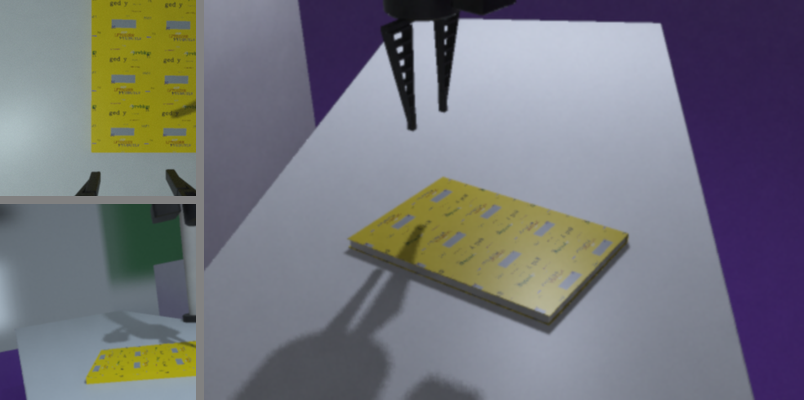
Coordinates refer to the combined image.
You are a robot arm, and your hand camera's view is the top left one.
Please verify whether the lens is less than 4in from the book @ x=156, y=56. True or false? false
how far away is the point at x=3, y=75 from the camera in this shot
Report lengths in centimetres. Looks like 25.8cm.
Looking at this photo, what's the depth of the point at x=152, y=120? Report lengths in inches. Estimated at 8.9in.
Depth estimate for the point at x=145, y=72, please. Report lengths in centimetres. Estimated at 22.1cm.
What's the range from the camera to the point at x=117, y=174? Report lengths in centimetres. The point at x=117, y=174 sits about 24.9cm away.
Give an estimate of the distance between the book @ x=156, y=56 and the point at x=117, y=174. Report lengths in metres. ~0.171m
